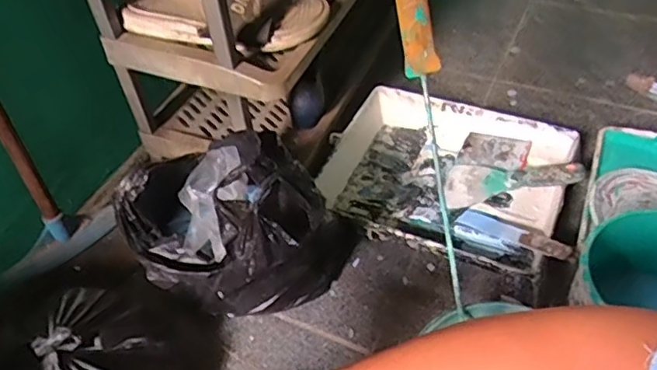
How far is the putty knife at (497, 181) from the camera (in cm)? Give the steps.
Edge pixels: (445, 179), (584, 177)
Actual size parallel to the image plane ≈ 20.2 cm
Size in the image = √((584 − 445)² + (179 − 177)²) = 139 px
Focal length ≈ 580 px
Distance = focal length × actual size / size in the image = 580 × 20.2 / 139 = 84.3 cm
